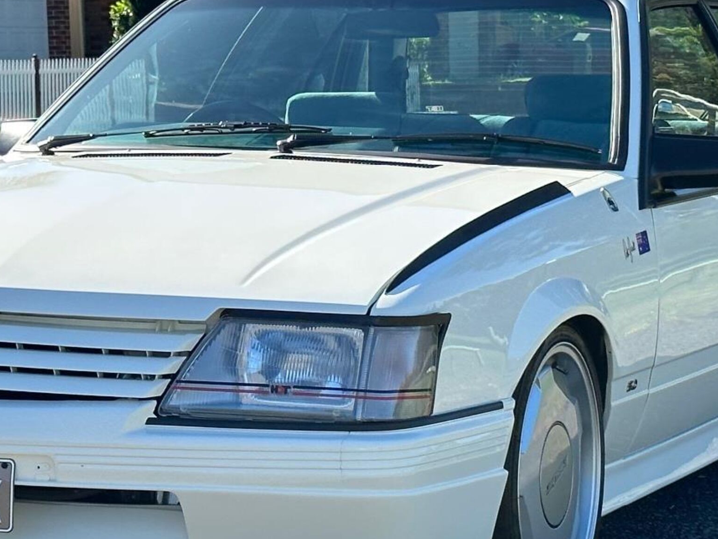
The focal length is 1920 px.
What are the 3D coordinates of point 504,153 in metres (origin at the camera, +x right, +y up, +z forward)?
(0.38, 0.30, 5.07)

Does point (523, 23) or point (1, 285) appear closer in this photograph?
point (1, 285)

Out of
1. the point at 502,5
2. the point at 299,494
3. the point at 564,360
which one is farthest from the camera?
the point at 502,5

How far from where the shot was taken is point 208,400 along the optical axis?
3896 millimetres

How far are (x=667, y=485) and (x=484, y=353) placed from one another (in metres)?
1.57

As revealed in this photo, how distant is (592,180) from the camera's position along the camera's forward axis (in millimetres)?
4887

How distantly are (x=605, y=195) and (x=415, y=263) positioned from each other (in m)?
0.96

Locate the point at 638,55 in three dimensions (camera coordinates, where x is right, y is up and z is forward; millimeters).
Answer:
(757, 581, 5267)

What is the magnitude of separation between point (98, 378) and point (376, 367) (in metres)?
0.57

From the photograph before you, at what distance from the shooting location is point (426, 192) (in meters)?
4.57

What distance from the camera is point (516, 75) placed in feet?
17.3

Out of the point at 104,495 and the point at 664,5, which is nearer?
the point at 104,495

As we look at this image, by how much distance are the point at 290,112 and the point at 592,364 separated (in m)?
1.20

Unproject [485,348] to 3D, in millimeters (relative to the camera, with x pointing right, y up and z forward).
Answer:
(270, -169, 4106)

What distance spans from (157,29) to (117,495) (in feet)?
7.41

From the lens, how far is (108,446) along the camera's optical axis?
3.87 m

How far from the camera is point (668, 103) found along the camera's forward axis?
18.1 feet

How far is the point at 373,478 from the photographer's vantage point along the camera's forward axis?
151 inches

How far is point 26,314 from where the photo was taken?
3.95 meters

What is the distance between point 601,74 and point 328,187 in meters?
1.03

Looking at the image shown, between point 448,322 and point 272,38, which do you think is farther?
point 272,38

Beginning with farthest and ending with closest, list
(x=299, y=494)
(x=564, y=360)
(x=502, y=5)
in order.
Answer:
(x=502, y=5)
(x=564, y=360)
(x=299, y=494)

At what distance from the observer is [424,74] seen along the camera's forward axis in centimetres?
534
